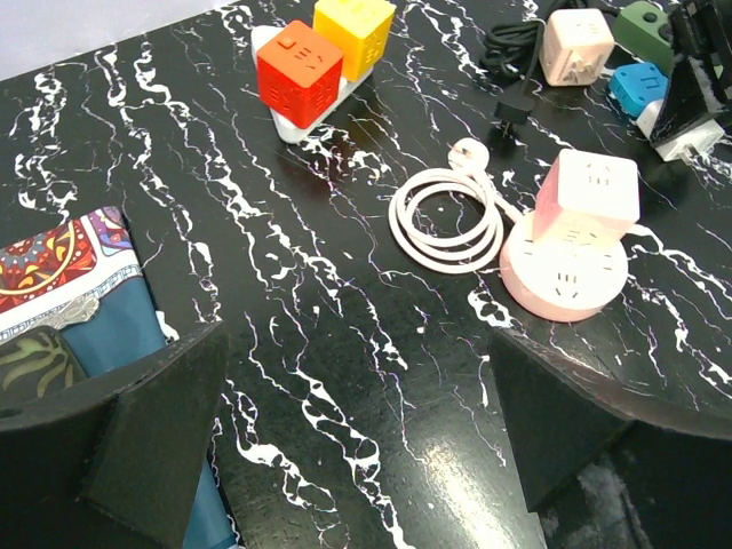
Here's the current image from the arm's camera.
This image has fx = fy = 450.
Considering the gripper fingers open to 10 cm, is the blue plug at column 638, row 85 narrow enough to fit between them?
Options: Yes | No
Yes
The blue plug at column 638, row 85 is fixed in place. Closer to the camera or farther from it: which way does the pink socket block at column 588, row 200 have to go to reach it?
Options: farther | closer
farther
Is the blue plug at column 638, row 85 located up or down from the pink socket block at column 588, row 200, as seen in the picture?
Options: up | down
up
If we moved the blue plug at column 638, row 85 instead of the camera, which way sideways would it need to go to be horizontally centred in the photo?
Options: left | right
left
